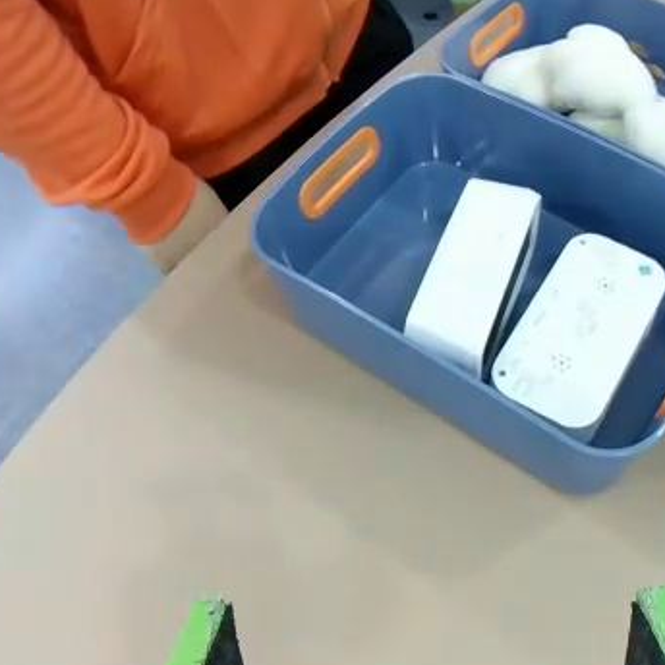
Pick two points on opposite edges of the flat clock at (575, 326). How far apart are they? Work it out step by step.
True span ≈ 7.0 cm
Endpoints: (530, 302), (633, 356)
Span in pixels = √((633 - 530)² + (356 - 302)²) = 116 px
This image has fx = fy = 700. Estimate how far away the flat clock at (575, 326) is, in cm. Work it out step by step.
Depth = focal length · true span / span in pixels = 700 · 7.0 / 116 = 42.2 cm
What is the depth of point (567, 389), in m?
0.399
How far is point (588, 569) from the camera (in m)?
0.419
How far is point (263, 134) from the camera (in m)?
0.626
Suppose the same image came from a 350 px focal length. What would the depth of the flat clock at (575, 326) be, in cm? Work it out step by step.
Depth = focal length · true span / span in pixels = 350 · 7.0 / 116 = 21.1 cm
